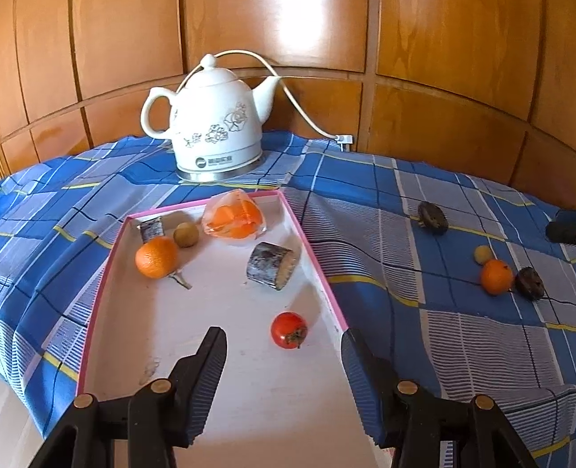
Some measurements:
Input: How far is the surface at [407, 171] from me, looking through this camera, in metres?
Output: Approx. 0.464 m.
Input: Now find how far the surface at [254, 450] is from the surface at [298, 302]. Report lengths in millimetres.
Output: Approx. 123 mm.
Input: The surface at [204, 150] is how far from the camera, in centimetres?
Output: Approx. 38.1 cm.
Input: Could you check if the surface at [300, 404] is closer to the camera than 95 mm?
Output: No.
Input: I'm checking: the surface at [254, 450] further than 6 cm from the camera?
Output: Yes.
